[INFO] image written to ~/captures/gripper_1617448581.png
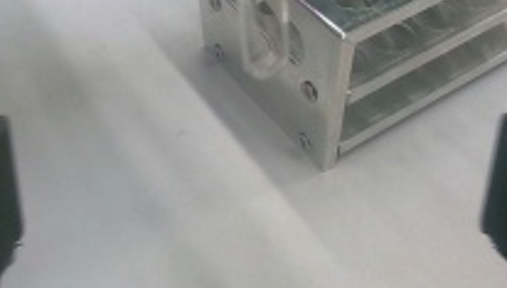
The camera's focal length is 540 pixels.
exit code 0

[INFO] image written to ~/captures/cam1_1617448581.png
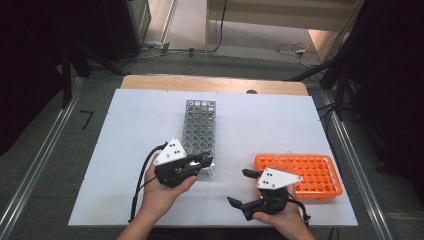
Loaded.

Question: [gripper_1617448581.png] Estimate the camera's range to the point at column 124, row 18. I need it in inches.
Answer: 11.8 inches.

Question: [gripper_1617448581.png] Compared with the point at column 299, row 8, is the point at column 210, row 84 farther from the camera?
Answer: Yep.

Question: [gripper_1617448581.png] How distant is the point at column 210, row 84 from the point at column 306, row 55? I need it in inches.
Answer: 3.0 inches.

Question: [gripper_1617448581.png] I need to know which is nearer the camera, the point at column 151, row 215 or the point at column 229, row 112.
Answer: The point at column 151, row 215.

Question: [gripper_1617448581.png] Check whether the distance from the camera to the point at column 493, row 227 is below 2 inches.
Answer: Nope.

